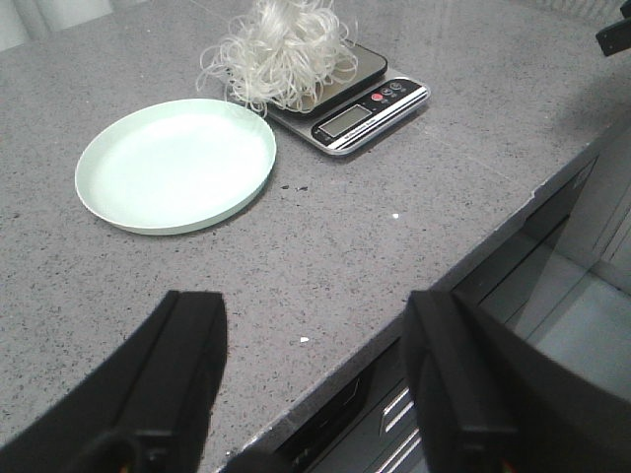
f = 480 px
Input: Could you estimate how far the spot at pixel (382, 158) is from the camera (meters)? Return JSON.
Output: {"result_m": 0.466}
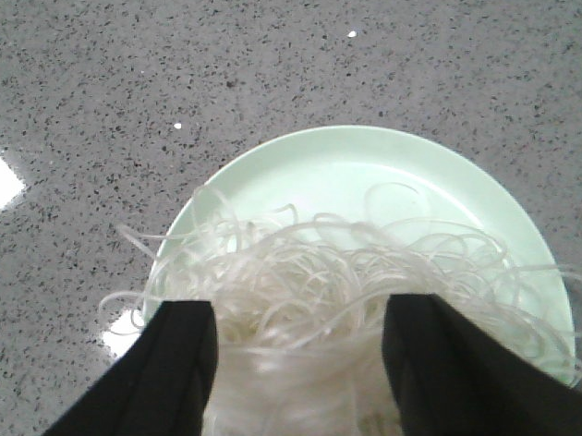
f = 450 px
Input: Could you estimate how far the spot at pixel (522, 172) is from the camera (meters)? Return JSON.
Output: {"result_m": 0.238}
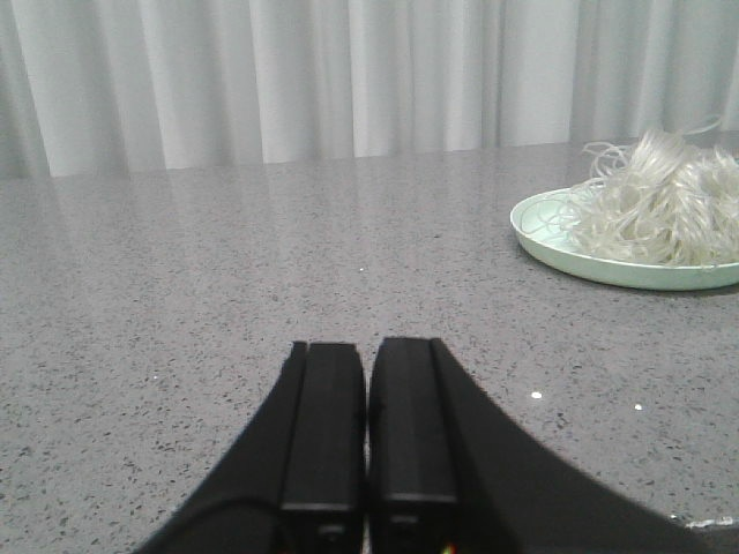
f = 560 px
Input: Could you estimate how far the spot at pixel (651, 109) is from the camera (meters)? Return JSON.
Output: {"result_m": 0.800}
